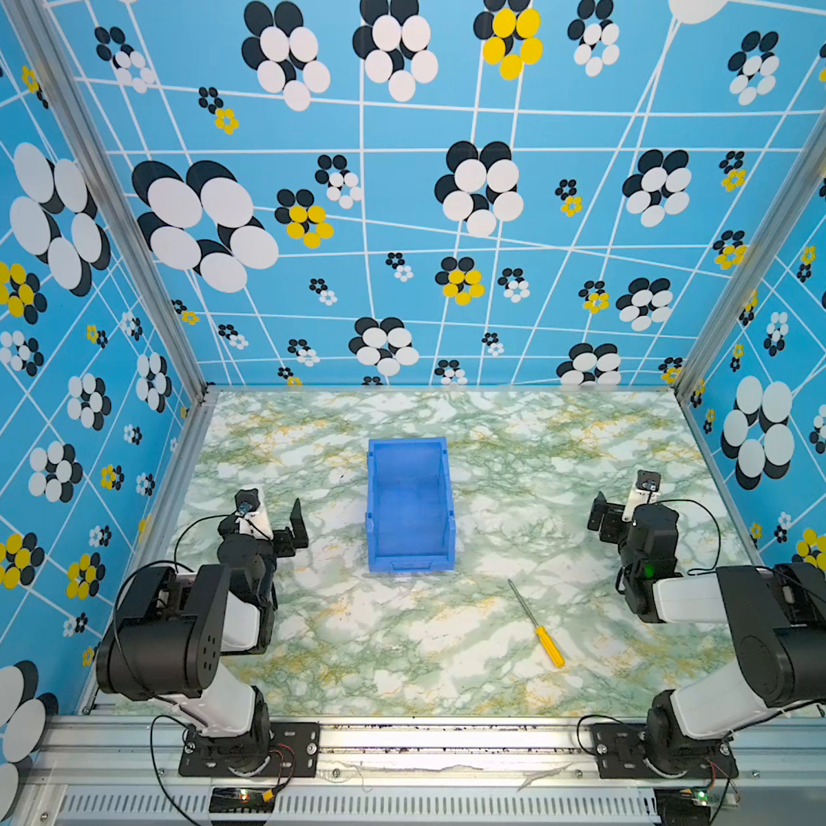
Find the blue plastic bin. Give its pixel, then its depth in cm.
(409, 500), 102.7 cm
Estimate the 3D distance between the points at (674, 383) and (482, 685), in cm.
86.6
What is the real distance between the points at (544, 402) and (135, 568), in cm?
94.6
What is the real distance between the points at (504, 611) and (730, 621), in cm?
42.5
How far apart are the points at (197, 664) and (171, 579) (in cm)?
12.4
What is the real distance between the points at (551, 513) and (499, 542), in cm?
12.8
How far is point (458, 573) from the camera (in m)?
0.929
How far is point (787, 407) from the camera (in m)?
0.930
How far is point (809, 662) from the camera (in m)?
0.448
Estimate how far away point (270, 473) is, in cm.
107.9
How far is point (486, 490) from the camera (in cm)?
104.6
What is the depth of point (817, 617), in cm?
50.2
